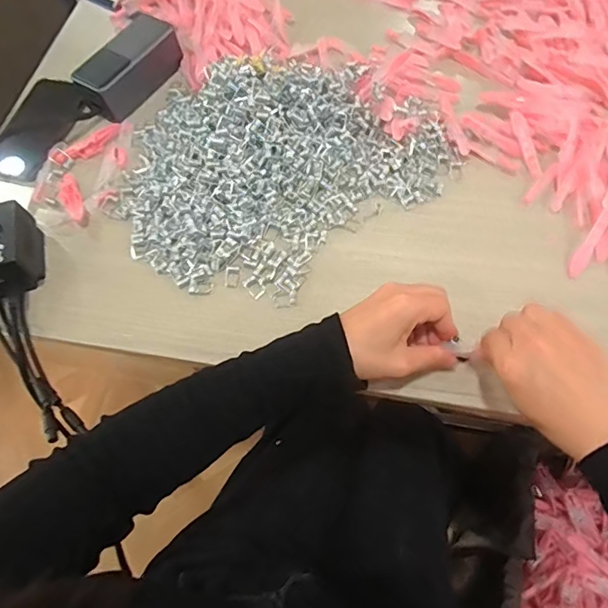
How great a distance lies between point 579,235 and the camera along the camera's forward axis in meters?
0.464

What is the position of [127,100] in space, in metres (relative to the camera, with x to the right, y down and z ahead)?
(-0.204, -0.236, 0.578)

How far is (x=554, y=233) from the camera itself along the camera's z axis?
47.3 centimetres

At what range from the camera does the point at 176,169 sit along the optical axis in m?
0.521

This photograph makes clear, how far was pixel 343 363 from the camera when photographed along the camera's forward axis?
0.371 metres

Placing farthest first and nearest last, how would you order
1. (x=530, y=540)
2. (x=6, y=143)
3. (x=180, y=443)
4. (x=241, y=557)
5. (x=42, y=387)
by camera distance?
(x=530, y=540) > (x=6, y=143) > (x=241, y=557) > (x=42, y=387) > (x=180, y=443)

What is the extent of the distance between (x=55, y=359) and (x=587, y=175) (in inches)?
47.48

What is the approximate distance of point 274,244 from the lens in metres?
0.488

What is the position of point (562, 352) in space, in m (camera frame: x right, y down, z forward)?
(0.177, 0.033, 0.328)

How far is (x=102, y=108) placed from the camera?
0.572m

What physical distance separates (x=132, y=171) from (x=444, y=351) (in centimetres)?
38.4

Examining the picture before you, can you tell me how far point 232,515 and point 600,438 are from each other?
0.420 meters

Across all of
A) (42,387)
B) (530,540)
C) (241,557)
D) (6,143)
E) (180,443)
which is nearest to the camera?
(180,443)

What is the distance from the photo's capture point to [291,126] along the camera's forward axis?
52.7cm

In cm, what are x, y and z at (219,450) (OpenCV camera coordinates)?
(-6.7, 11.7, 38.6)

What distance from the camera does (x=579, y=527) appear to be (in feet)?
2.358

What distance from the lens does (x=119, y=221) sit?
519 mm

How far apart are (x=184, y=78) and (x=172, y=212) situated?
0.201m

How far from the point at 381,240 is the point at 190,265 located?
0.625 feet

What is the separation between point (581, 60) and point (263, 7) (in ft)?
1.257

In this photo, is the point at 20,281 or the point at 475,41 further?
the point at 475,41

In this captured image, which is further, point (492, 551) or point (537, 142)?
point (492, 551)
